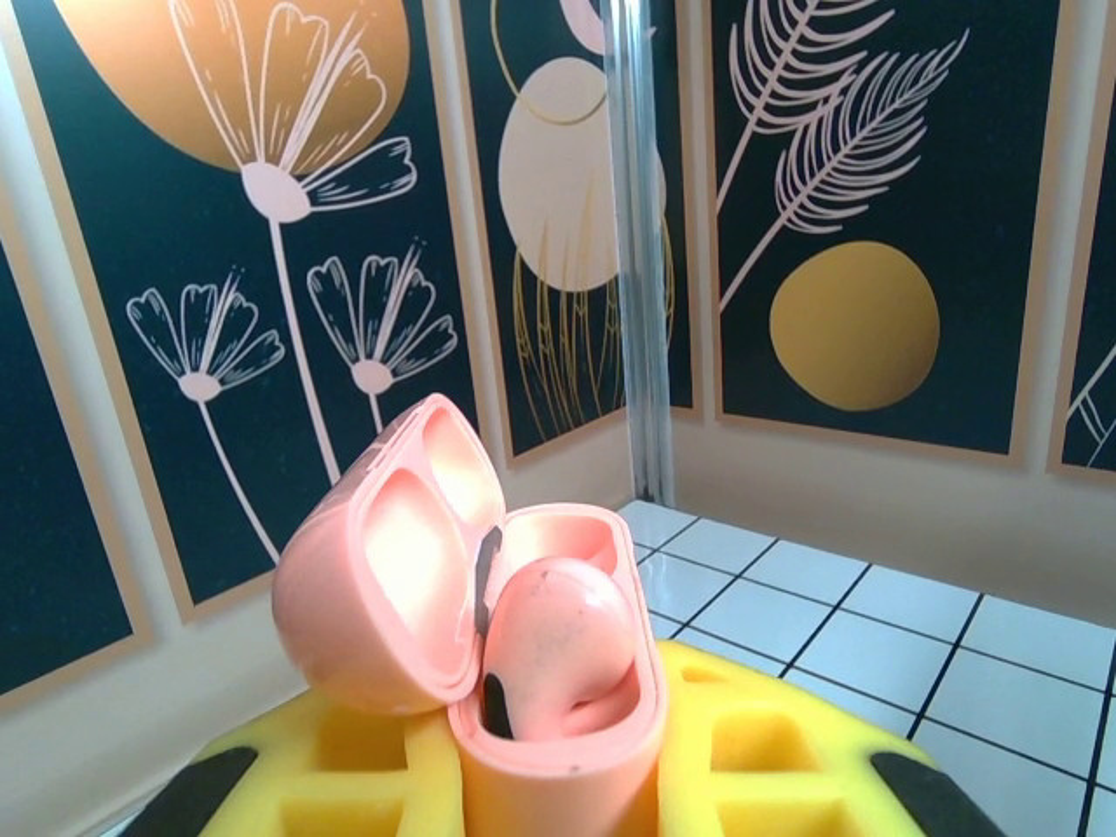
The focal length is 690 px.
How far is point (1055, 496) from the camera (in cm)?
63.9
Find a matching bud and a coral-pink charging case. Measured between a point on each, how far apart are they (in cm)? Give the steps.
Matching bud: pixel (562, 637), depth ≈ 6.9 cm
Coral-pink charging case: pixel (541, 776), depth ≈ 6.1 cm
Gap in the image plane ≈ 1.0 cm
Depth gap = 6.9 - 6.1 = 0.8 cm
Straight-line distance = sqrt(gap in the image plane^2 + depth gap^2) = sqrt(1.0^2 + 0.8^2) = 1.3 cm
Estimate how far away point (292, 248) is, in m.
0.549
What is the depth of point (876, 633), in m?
0.595
